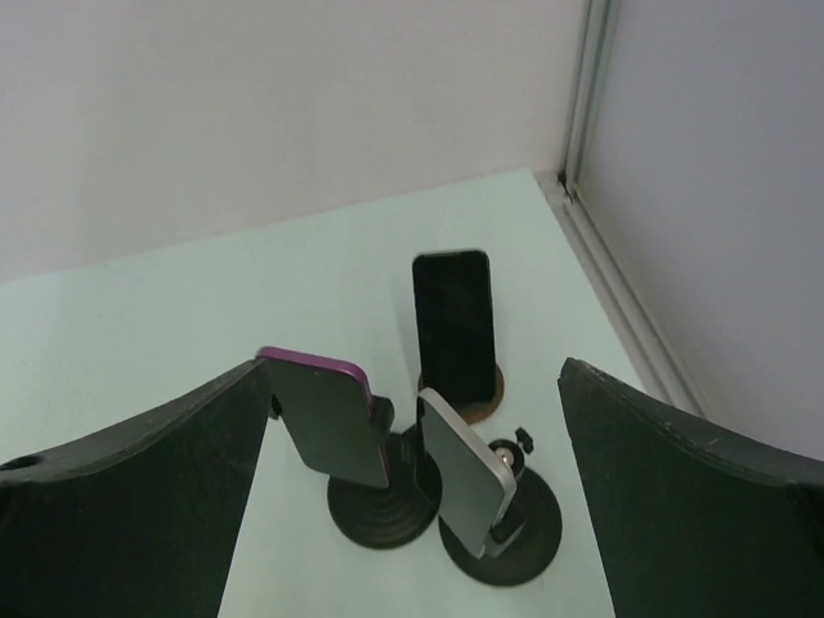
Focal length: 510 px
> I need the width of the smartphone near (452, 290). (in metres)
~0.067 m.
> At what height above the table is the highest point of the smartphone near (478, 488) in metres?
~0.251 m.
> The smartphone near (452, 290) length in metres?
~0.145 m.
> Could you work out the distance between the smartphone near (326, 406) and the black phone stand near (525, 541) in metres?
~0.250 m.
